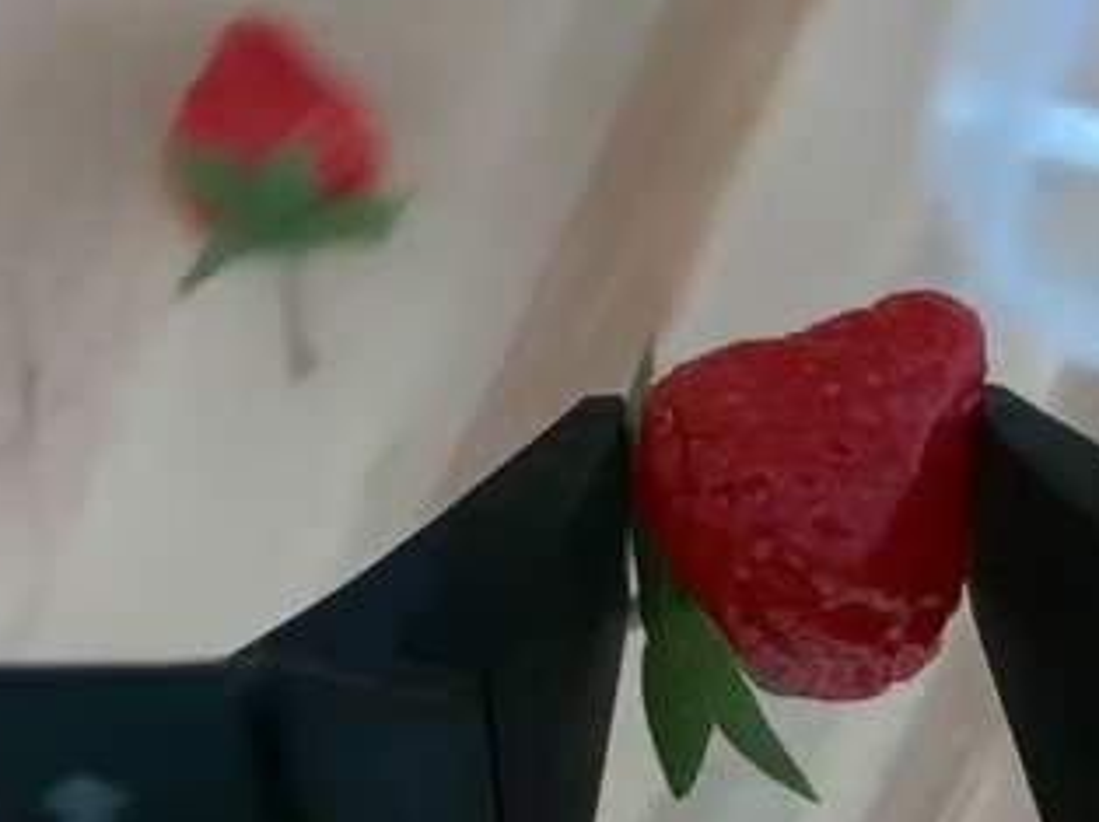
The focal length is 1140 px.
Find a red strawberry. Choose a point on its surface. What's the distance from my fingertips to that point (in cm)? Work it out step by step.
Where the fingertips would meet: at (788, 444), depth ≈ 11.0 cm
Red strawberry: at (806, 424), depth ≈ 9.1 cm
Forward = object depth - fingertip depth = 9.1 - 11.0 = -1.9 cm
Right of the fingertips ≈ 0.0 cm
Down from the fingertips ≈ -0.5 cm
Straight-line distance = √(forward² + right² + down²) = √((-1.9)² + 0.0² + (-0.5)²) = 2.0 cm
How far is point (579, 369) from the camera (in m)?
0.218
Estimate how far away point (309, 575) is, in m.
0.211
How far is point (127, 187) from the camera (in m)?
0.182
